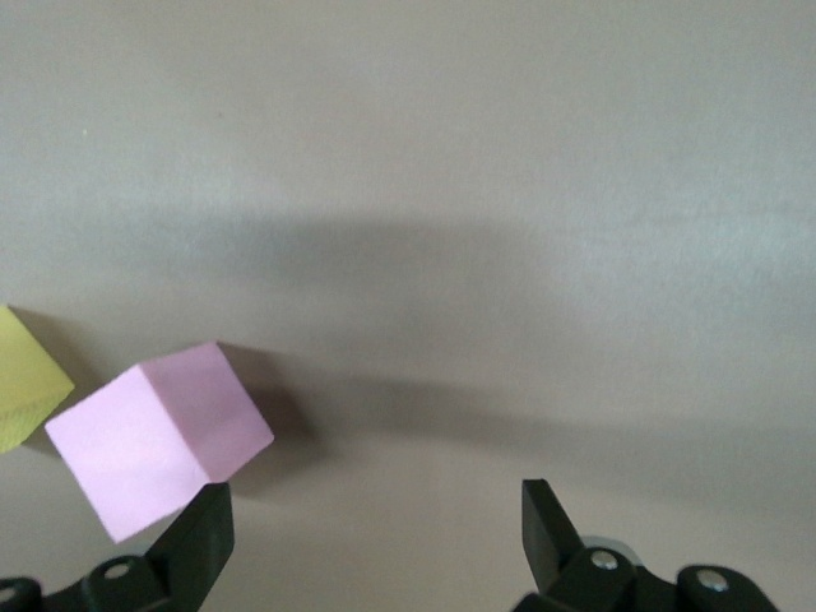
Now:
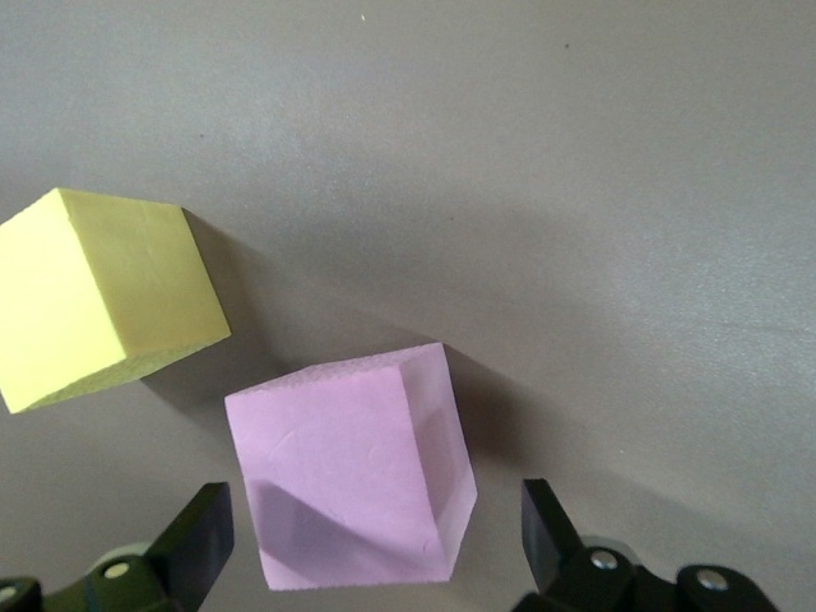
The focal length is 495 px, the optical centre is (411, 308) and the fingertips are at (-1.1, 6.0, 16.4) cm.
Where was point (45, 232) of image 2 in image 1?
out of view
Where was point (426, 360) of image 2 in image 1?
[188, 355]
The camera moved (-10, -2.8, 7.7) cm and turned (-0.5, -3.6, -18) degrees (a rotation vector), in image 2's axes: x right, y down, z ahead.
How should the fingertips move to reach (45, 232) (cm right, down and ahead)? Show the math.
Same point in image 1: out of view, so can't triangulate
Depth ~ 16.4 cm
Right of the camera ~ -12.3 cm
Down from the camera ~ -2.5 cm
Offset = (right, down, depth) - fingertips = (-12.3, -2.5, 16.4) - (-1.1, 6.0, 16.4) = (-11.2, -8.5, 0.0) cm
Between the fingers? no
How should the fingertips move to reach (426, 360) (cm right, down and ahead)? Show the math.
Same point in image 1: (188, 355)
Lens distortion: small
With the camera's turn undone = (188, 355) rotated by (0.5, 3.6, 18) degrees = (221, 285)
Parallax in x = 221 - 426 = -205 px
Pixels from centre = 221 - 411 = -190 px
Depth = (focal length * move right - pixels from centre * move ahead) / parallax = (495 * (-10) - (-190) * 7.7) / (-205) = (-4950 - (-1463)) / (-205) = -3487 / (-205) = 17.0 cm
Right of the camera = (x - centre x) * depth / focal length = (426 - 411) * 17.0 / 495 = 0.5 cm
Down from the camera = (y - centre y) * depth / focal length = (360 - 308) * 17.0 / 495 = 1.8 cm
Offset = (right, down, depth) - fingertips = (0.5, 1.8, 17.0) - (-1.1, 6.0, 16.4) = (1.6, -4.2, 0.6) cm
Between the fingers? no
